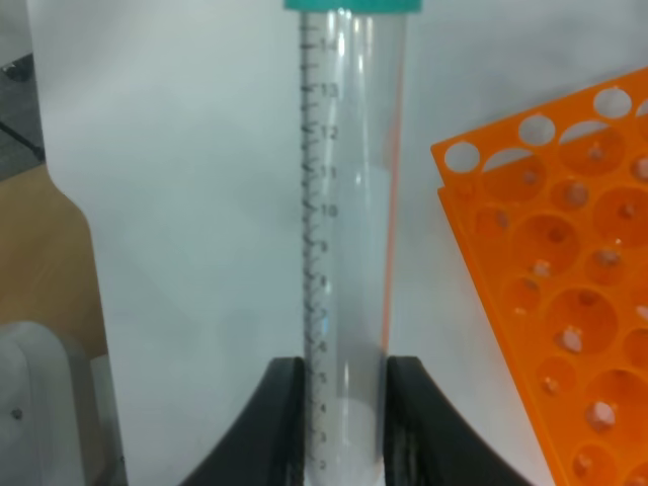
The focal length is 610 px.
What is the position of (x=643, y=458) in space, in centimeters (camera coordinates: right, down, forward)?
(12.7, 8.4, 24.4)

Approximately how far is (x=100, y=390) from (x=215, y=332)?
263mm

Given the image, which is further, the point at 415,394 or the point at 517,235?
the point at 517,235

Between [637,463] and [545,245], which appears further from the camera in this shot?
[545,245]

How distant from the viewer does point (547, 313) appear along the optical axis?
27.2cm

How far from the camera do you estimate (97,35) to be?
45.0 centimetres

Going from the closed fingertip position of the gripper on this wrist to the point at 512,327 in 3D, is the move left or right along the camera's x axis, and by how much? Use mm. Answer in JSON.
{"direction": "right", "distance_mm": 79}

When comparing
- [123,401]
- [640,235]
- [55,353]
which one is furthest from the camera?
[55,353]

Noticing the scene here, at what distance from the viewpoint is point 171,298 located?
366 millimetres

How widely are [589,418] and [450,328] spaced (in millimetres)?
89

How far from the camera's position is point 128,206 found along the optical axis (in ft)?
1.296

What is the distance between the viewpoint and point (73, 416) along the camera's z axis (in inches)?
20.45

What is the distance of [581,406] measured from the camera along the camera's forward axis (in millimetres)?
255

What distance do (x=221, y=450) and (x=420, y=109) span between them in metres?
0.321

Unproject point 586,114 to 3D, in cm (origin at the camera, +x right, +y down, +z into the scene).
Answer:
(13.0, -6.5, 30.2)

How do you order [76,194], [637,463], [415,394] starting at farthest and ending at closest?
1. [76,194]
2. [637,463]
3. [415,394]

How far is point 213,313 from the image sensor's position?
35.7cm

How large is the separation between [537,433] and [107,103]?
1.119 ft

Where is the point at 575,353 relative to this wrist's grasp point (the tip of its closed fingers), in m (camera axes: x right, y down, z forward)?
(0.104, 0.015, 0.145)

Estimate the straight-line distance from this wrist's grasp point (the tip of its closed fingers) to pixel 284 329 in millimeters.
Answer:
227

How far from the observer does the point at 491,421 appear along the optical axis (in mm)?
307

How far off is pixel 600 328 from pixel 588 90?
0.392 ft

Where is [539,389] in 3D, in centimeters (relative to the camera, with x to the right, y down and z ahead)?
(9.1, 6.0, 25.8)

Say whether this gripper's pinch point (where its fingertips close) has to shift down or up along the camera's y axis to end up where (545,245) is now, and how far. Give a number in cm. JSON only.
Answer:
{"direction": "up", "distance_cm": 3.1}

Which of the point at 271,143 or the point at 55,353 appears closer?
the point at 271,143

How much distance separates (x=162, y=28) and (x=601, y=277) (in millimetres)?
337

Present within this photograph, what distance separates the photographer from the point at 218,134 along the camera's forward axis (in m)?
0.400
